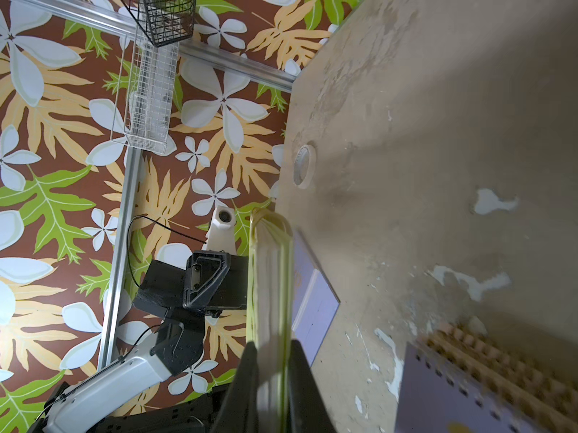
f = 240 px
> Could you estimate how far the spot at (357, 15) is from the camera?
Its depth is about 448 mm.
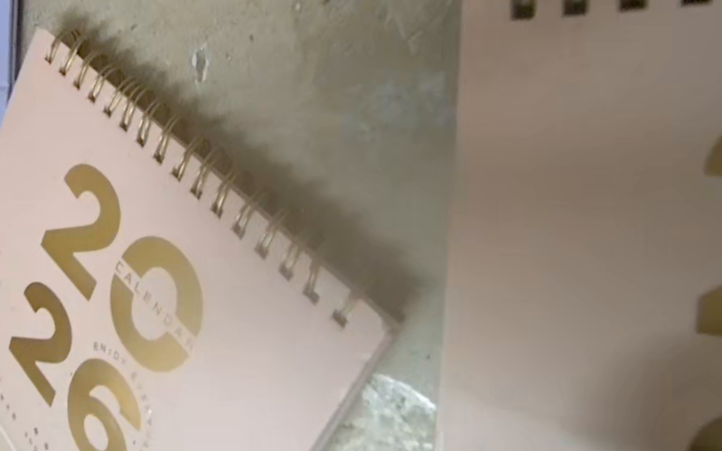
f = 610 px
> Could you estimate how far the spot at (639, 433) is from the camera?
Its depth is about 126 mm.
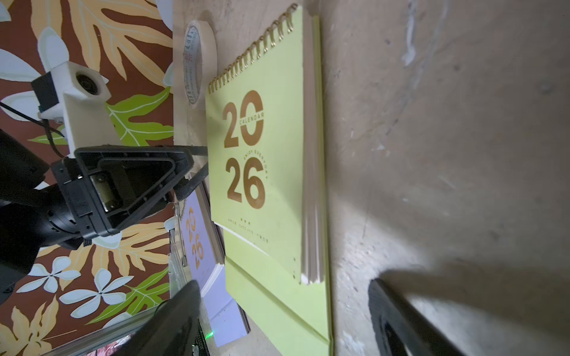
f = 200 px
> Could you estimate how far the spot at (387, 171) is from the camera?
Its depth is about 88 mm.
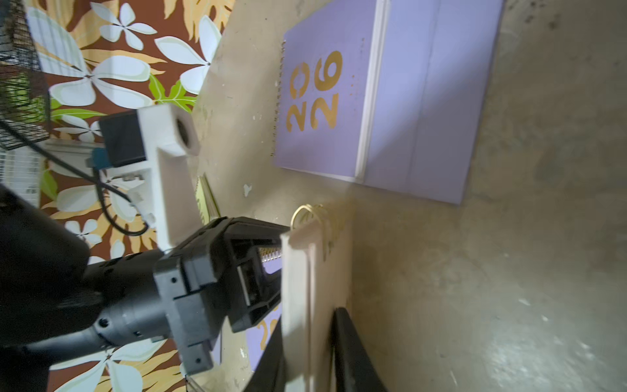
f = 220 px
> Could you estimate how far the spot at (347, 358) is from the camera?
Its depth is about 67 mm.
